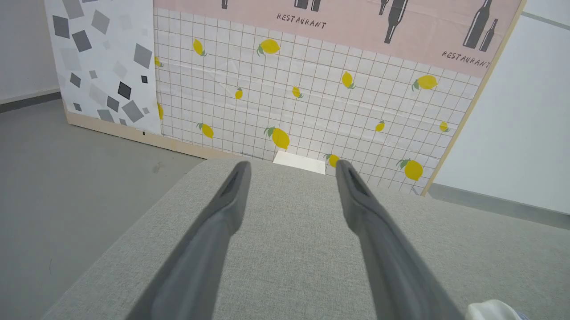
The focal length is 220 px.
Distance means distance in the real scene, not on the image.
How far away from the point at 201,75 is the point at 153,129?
0.367 meters

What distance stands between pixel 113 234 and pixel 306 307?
2.281 ft

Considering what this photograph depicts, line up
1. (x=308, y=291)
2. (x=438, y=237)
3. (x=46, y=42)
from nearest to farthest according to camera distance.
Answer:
(x=308, y=291), (x=438, y=237), (x=46, y=42)

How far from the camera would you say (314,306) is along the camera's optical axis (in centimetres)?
21.4

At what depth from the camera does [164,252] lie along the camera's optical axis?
0.243 meters

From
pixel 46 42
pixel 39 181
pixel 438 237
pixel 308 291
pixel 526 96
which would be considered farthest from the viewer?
pixel 46 42

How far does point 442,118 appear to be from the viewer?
0.789m

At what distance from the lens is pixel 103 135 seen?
1067mm

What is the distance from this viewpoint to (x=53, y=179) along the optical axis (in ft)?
2.521

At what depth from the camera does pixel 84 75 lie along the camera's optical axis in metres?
0.934

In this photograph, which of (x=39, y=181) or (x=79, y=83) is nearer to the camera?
(x=39, y=181)

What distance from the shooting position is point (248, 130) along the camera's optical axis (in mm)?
937

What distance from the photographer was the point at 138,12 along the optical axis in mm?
788

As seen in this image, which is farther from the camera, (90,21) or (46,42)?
(46,42)

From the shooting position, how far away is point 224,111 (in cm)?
91.6

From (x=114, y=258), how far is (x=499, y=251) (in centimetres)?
52.7

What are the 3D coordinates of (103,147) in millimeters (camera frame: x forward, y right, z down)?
(987, -829, -21)

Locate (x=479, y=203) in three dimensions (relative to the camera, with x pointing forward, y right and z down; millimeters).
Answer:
(1013, 939, 248)

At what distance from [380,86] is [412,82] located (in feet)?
0.352

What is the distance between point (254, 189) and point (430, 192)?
102.7 centimetres

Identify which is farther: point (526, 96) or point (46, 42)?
point (46, 42)

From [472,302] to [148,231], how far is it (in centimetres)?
39.5

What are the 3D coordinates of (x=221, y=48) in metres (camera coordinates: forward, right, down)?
(0.809, -0.230, -0.385)
